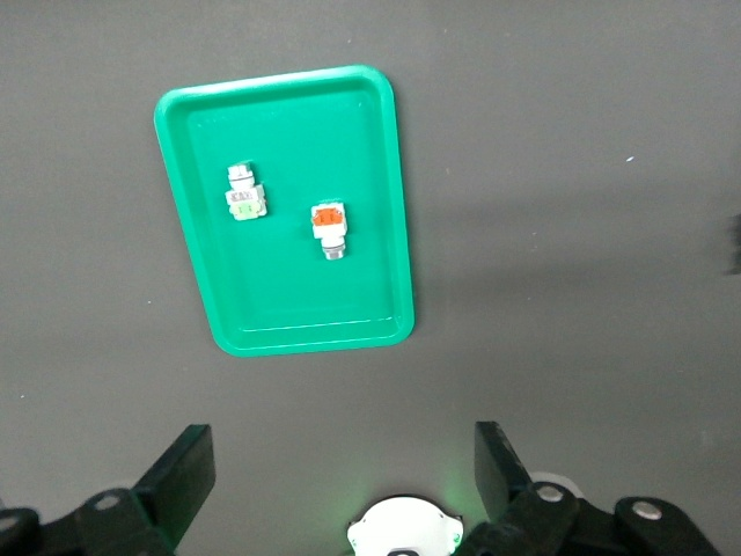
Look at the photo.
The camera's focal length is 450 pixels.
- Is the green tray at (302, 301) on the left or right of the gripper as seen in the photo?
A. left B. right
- A
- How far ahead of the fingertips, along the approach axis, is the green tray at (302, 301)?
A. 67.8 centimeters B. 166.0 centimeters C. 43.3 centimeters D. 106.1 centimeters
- C
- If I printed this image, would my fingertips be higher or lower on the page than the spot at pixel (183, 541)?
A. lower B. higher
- B
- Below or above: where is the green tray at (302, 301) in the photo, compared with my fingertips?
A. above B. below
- A
